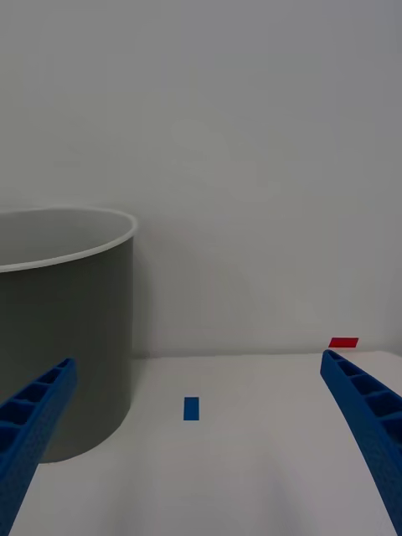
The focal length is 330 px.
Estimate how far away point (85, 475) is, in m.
0.327
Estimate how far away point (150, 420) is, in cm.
39.2
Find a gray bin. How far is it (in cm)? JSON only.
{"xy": [63, 335], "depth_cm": 28.1}
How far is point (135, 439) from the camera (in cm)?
36.7
